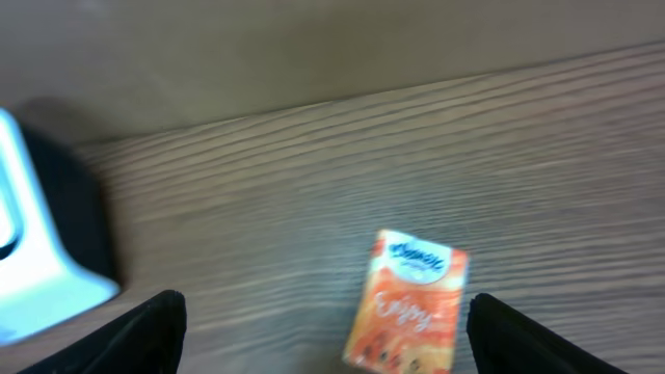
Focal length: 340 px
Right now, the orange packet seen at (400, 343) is 114 millimetres from the gripper tips.
